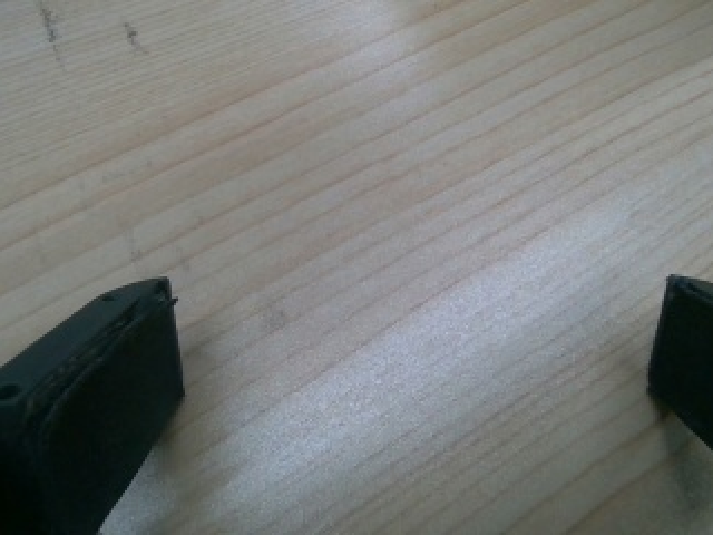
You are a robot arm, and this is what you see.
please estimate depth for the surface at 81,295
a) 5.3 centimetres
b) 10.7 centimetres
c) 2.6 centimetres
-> b
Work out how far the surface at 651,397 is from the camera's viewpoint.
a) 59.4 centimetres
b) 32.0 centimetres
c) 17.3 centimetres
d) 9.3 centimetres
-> d
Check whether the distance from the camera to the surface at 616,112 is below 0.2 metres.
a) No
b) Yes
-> b
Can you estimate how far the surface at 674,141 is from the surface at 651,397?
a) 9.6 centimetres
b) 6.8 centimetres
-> b
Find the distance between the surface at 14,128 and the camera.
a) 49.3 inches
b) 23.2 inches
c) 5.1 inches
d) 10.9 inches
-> c
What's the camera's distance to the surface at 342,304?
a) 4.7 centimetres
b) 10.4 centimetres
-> b
